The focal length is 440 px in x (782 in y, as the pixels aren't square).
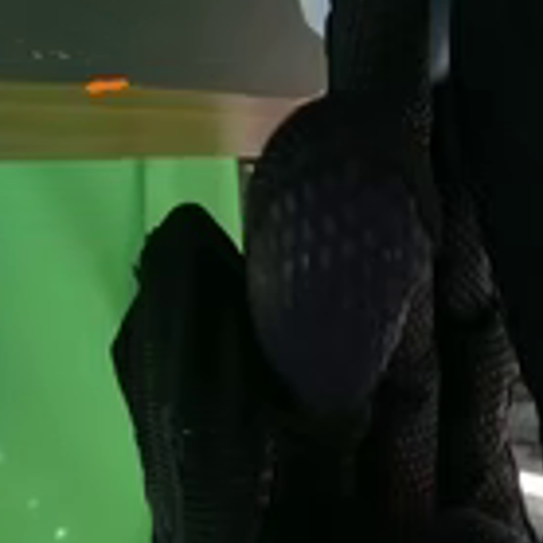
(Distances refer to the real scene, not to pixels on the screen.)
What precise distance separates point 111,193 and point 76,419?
0.358 metres

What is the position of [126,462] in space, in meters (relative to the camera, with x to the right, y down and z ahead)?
(-0.406, 0.306, 1.276)

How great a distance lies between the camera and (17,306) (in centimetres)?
110.4

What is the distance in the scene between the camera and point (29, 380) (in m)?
1.119

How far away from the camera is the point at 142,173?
4.438 ft

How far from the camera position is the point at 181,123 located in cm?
32.3

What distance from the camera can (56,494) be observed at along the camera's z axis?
45.27 inches

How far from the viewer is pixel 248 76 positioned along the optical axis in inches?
10.80

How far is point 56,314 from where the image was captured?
1.166 m

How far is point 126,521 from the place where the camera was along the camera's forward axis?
4.160 feet

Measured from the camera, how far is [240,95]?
29.7 cm

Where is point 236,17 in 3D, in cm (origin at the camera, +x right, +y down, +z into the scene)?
(-1.6, -6.8, 21.7)

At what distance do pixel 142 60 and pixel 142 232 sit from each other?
1.148 m

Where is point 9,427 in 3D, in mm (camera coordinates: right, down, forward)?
(-612, 208, 1085)
